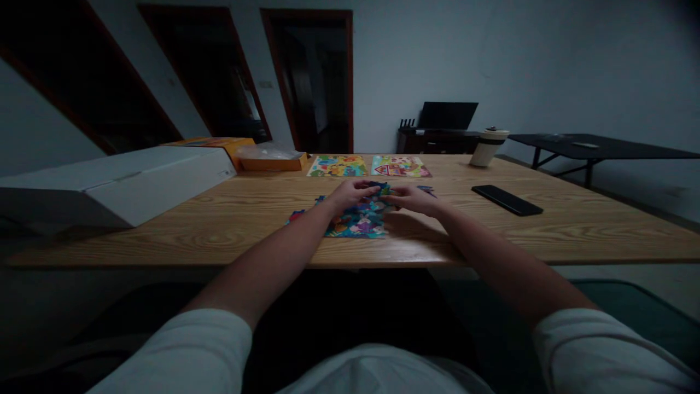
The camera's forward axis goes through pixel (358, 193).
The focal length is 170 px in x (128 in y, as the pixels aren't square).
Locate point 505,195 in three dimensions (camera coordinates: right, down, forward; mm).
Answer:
(443, 7, 523)

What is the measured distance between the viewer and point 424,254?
0.318 meters

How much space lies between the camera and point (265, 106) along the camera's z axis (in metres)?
2.283

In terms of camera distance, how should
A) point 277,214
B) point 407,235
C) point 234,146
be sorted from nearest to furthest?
point 407,235 < point 277,214 < point 234,146

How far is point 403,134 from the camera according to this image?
2.579 metres

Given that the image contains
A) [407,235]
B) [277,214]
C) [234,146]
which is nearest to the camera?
[407,235]

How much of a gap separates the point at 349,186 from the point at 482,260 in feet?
0.960

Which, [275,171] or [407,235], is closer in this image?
[407,235]

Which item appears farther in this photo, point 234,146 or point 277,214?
point 234,146

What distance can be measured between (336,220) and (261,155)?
17.15 inches

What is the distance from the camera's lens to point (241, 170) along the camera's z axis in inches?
26.87

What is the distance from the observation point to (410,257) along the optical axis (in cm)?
31.0

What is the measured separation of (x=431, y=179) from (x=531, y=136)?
1691 mm

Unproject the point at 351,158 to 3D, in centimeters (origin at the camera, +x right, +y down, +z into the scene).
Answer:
(-3.7, -23.7, 86.7)

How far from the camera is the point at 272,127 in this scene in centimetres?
240.2

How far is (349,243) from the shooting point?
13.38 inches

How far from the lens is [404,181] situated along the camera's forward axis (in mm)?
602

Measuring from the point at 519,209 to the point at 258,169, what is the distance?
889mm

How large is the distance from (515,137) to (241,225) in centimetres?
207.9

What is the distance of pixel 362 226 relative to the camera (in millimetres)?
389

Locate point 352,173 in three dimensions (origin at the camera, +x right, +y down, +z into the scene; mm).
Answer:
(-26, -106, 673)

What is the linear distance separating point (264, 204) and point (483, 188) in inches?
26.34
